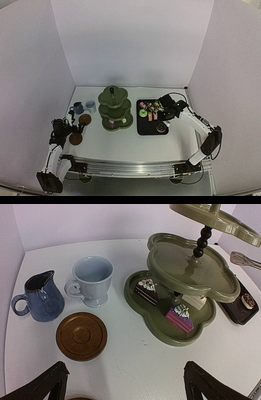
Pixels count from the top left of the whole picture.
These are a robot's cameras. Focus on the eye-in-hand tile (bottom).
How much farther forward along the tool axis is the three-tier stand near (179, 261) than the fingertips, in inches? 8.8
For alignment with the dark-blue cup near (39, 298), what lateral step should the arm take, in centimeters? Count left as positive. 17.6
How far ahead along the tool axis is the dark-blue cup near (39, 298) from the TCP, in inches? 6.2
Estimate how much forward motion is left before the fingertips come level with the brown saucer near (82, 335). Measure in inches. 6.0
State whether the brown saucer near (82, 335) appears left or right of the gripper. left
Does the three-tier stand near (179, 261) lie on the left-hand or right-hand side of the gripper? right
